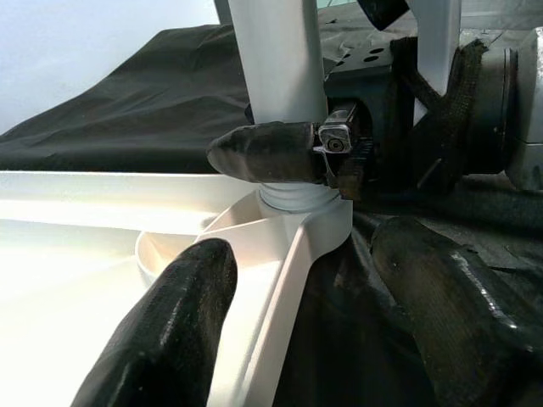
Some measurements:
the point at 383,144 depth value	13.3 centimeters.
farther from viewpoint the point at 456,81 vs the point at 73,166	The point at 73,166.
spatial distance the point at 304,13 to the point at 511,131	9.3 centimeters.
depth of the point at 299,174	15.2 centimeters.
measured distance the point at 299,174 to the point at 44,201	23.3 centimeters.
more remote of the point at 44,201 and the point at 511,131	The point at 44,201.
the point at 304,13 depth from viewpoint	14.4 centimeters.
